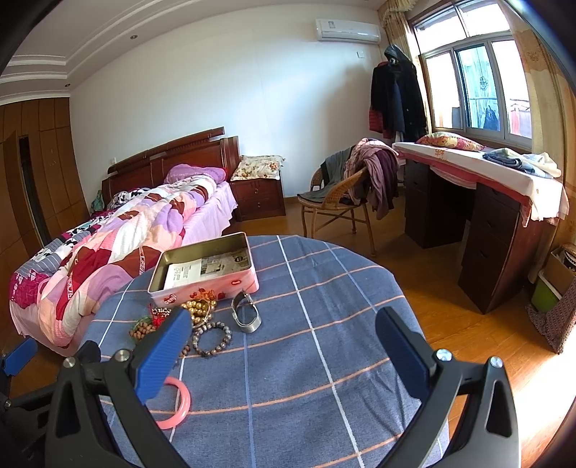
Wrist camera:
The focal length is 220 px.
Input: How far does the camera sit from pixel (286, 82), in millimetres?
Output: 2018 mm.
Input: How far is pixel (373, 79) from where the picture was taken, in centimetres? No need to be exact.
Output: 163 cm.
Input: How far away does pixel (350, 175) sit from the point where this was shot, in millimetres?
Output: 1174 mm.
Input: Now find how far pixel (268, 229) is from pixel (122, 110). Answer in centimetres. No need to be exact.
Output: 263 cm.
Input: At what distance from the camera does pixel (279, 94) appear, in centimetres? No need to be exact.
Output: 208 cm.
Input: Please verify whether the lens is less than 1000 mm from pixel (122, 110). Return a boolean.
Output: False
